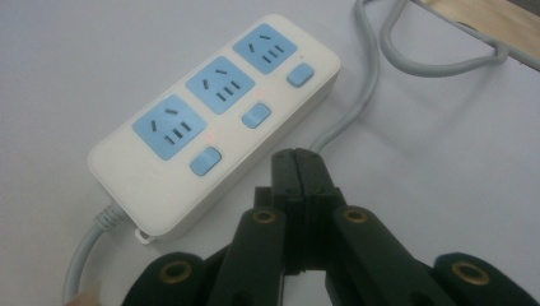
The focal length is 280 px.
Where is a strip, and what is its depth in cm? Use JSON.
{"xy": [210, 120], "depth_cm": 17.1}
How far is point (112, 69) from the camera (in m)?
0.22
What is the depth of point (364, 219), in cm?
7.1
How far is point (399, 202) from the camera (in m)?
0.19
